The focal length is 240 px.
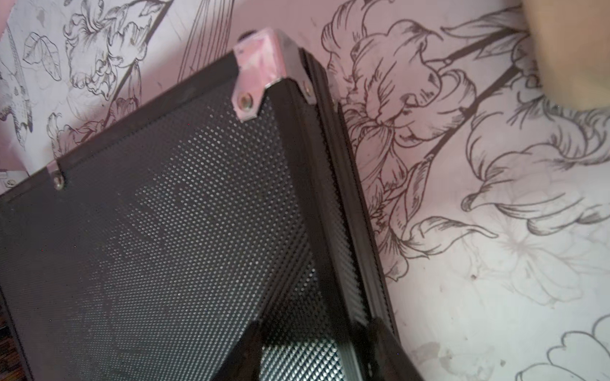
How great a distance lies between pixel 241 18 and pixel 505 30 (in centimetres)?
13.6

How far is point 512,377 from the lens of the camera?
0.380 ft

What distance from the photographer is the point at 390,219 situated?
130 millimetres

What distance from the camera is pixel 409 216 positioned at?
12.6 centimetres

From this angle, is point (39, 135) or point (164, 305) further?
point (39, 135)

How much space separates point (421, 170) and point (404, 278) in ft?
0.18

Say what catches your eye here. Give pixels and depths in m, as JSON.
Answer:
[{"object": "cream work glove", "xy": [594, 38], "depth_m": 0.078}]

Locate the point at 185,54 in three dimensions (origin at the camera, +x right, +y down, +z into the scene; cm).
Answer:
(-8.1, -8.6, 17.2)

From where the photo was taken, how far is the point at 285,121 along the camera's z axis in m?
0.08

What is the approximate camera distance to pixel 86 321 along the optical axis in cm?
15.4

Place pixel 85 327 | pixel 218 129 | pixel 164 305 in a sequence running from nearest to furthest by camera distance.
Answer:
pixel 218 129
pixel 164 305
pixel 85 327

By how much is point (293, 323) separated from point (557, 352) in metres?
0.12

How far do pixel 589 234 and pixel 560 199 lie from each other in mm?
17

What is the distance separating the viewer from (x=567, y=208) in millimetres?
98

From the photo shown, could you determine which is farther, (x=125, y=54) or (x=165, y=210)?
(x=125, y=54)

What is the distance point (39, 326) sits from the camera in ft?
0.60

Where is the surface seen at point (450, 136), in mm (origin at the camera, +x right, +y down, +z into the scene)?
(69, -24, 113)

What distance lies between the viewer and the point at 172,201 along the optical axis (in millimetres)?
108
